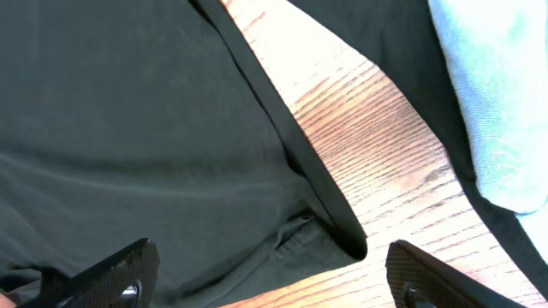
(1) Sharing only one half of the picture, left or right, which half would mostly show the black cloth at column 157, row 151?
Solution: Left.
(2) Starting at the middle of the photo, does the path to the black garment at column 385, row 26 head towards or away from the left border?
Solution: Away from.
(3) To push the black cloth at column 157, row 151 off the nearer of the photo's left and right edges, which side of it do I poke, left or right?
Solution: Right.
